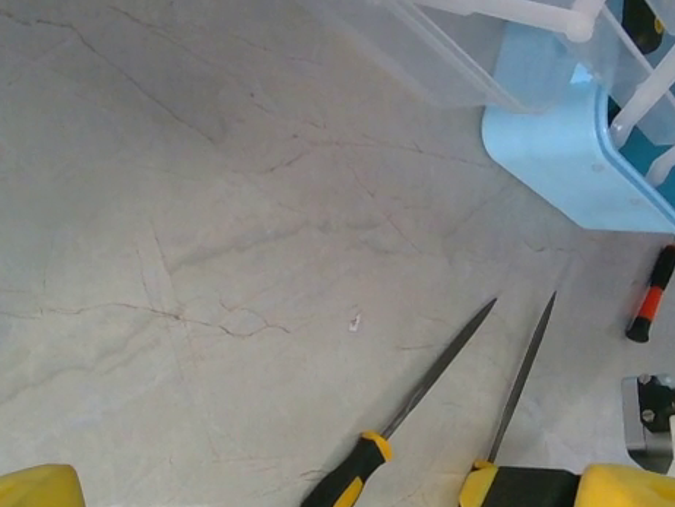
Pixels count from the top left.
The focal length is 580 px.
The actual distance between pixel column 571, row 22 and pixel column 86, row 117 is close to 16.7 centimetres.
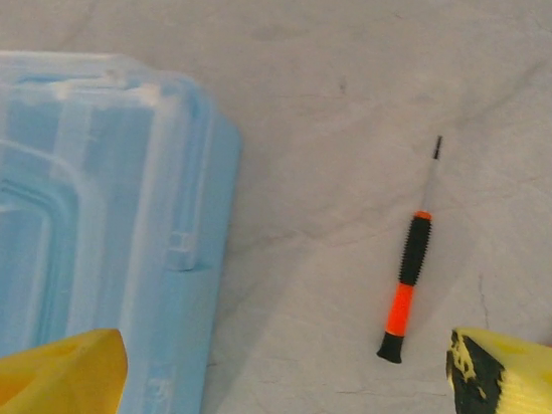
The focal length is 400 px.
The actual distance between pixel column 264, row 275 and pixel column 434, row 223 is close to 12.0 centimetres.
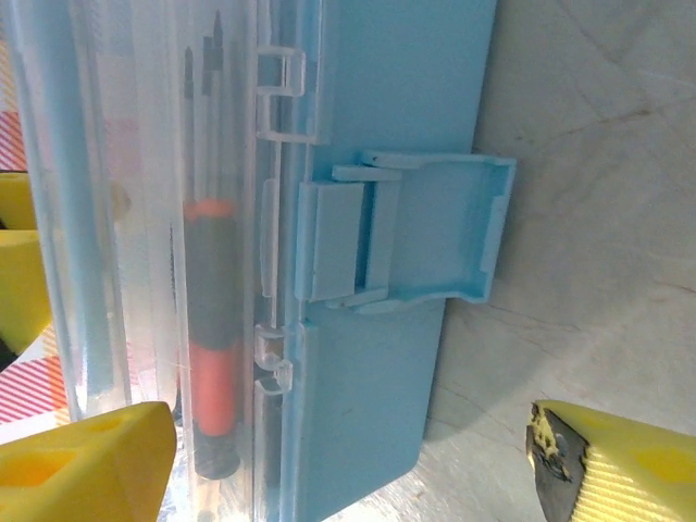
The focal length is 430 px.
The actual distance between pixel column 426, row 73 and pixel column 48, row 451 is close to 11.9 centimetres.
